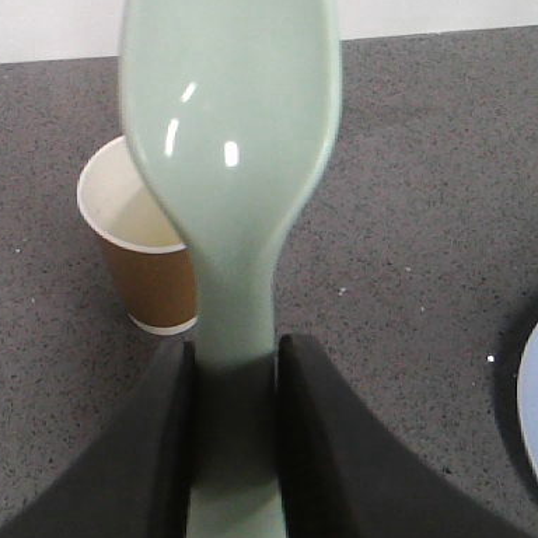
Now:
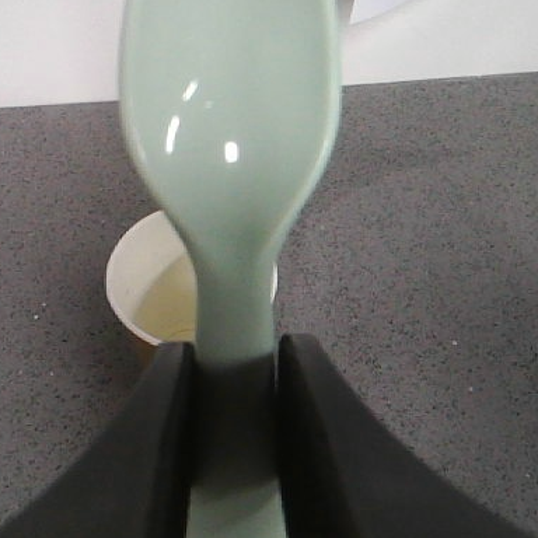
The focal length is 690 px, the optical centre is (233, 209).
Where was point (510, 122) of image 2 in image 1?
[467, 74]
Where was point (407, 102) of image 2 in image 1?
[369, 57]
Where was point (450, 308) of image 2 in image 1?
[405, 239]
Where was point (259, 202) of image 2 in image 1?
moved
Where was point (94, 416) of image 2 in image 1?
[72, 336]
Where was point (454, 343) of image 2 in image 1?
[408, 270]
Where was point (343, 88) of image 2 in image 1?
hidden
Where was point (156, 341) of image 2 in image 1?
[123, 247]
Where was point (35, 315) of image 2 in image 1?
[17, 249]
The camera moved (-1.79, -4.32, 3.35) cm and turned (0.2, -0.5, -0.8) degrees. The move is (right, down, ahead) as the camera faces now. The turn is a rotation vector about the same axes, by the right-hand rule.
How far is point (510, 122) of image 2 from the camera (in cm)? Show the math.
In image 1: (467, 74)
Lens distortion: small
Without the rotation = (467, 74) rotated by (-0.2, 0.5, 0.8) degrees = (475, 79)
Parallax in y = 79 - 122 = -43 px
Pixels from centre = 79 - 209 = -130 px
Depth = (focal length * move down - pixels from centre * move ahead) / parallax = (690 * (-4.32) - (-130) * 3.35) / (-43) = (-2980.8 - (-435.5)) / (-43) = -2545.3 / (-43) = 59.2 cm
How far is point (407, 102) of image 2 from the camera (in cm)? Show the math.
In image 1: (369, 57)
Lens distortion: small
Without the rotation = (369, 57) rotated by (-0.2, 0.5, 0.8) degrees = (377, 61)
Parallax in y = 61 - 102 = -41 px
Pixels from centre = 61 - 209 = -148 px
Depth = (focal length * move down - pixels from centre * move ahead) / parallax = (690 * (-4.32) - (-148) * 3.35) / (-41) = (-2980.8 - (-495.8)) / (-41) = -2485 / (-41) = 60.6 cm
